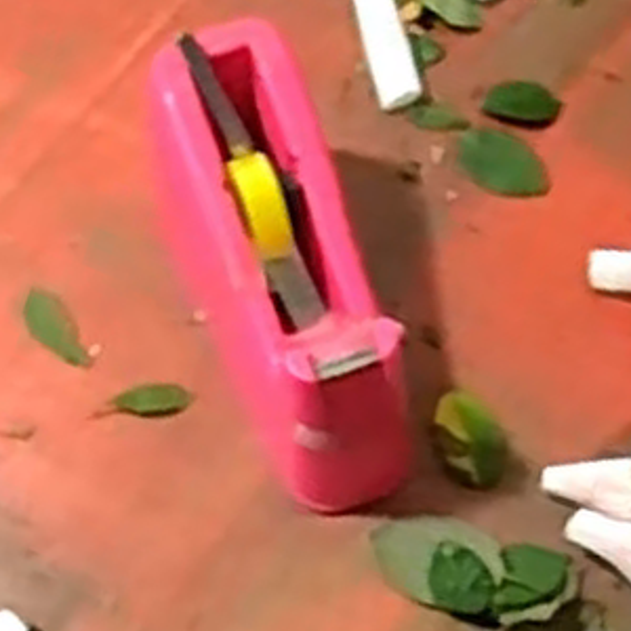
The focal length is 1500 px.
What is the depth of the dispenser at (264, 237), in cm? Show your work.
Edge pixels: (185, 34), (373, 506)
True span ≈ 23.4 cm
Span in pixels = √((373 − 185)² + (506 − 34)²) = 508 px
Distance from the camera = focal length × true span / span in pixels = 1500 × 23.4 / 508 = 69.1 cm
